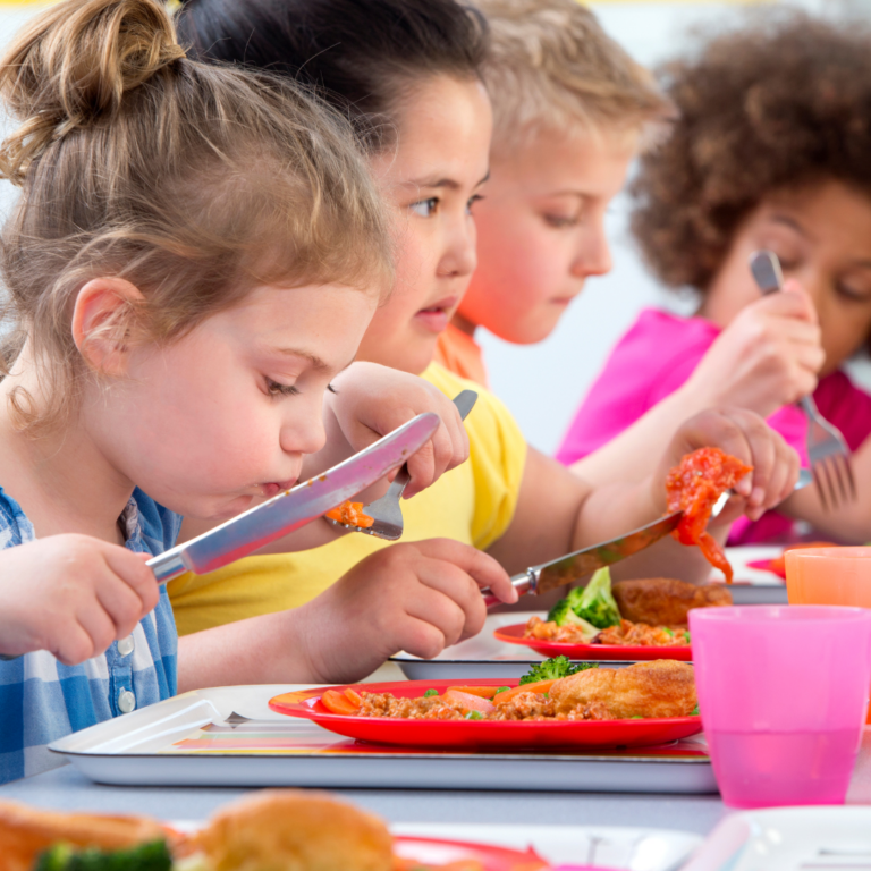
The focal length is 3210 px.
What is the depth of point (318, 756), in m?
1.495
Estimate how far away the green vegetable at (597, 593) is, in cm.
200.3
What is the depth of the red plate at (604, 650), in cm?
179.3
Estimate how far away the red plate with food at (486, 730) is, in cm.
156.1
